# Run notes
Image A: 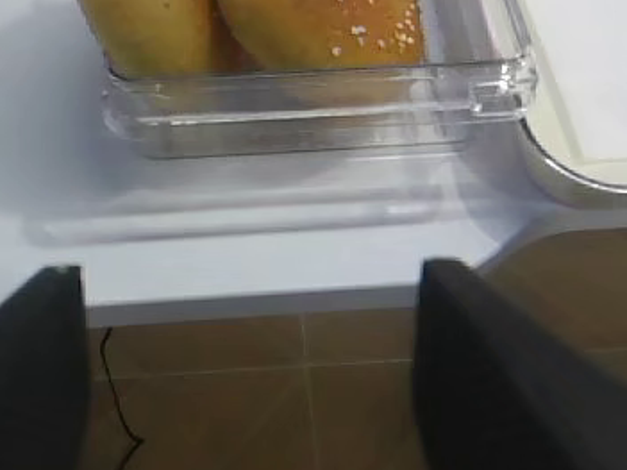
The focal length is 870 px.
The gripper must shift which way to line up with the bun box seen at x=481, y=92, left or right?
Right.
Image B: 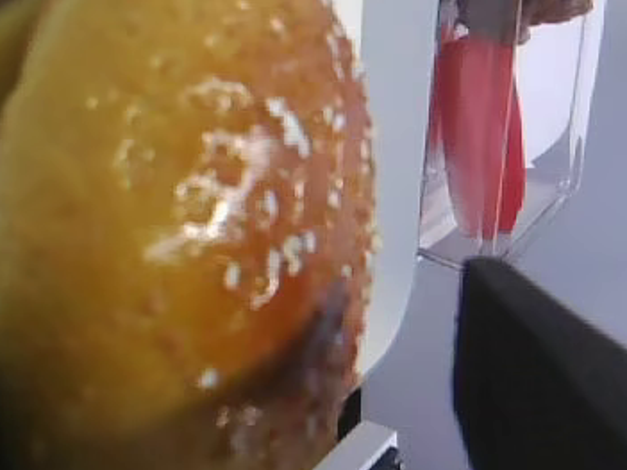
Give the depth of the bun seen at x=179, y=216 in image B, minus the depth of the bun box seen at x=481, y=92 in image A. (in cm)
-18.9 centimeters.
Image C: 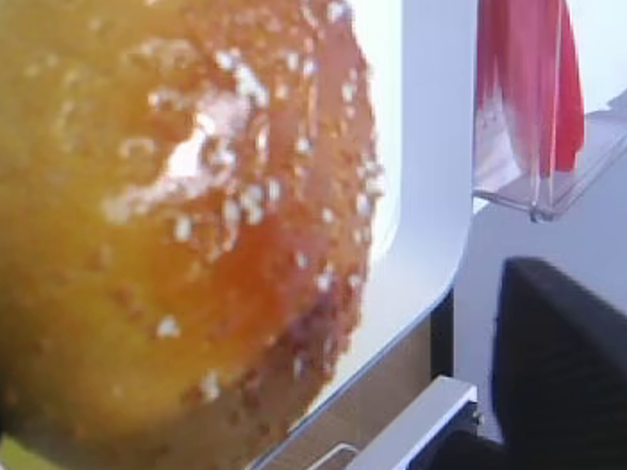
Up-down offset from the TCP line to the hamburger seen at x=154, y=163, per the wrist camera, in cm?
Up 3.5 centimeters.
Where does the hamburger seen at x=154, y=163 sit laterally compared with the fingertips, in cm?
Left 1.1 centimeters.
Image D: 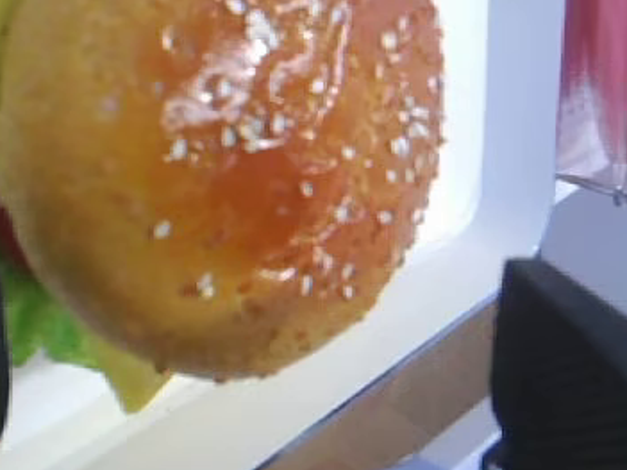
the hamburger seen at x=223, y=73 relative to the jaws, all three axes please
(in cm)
Left 0.3 centimeters / up 3.7 centimeters / forward 1.3 centimeters.
